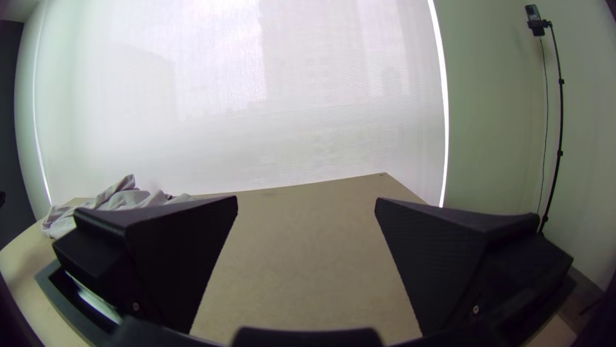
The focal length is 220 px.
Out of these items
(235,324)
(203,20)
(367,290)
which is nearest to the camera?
(235,324)

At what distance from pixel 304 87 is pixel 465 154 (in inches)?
21.71

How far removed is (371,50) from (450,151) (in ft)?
1.41

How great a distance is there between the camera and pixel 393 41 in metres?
0.56

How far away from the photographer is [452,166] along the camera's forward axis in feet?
2.10

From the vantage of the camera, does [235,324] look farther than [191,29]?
No

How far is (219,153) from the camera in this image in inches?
22.25

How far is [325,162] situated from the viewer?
1.957 ft

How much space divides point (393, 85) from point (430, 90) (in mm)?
141

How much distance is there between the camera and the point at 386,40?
0.56 m

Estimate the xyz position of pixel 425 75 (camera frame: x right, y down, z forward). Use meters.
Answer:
(0.371, -0.222, 0.592)

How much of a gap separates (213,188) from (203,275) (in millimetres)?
556

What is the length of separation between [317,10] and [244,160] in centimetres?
46.0

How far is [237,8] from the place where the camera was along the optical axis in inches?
19.94

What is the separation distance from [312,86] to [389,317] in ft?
1.73

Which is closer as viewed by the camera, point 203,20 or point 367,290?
point 367,290

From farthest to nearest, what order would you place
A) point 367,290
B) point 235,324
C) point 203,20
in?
point 203,20, point 367,290, point 235,324

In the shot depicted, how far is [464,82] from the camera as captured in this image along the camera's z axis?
1.732 feet

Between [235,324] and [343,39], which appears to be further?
[343,39]

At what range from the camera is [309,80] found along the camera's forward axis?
562mm

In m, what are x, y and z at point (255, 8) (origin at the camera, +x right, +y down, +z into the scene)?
(-0.141, -0.381, 0.512)

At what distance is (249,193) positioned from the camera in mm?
531

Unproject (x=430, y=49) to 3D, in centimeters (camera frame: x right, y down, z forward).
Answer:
(39.8, -31.1, 57.8)
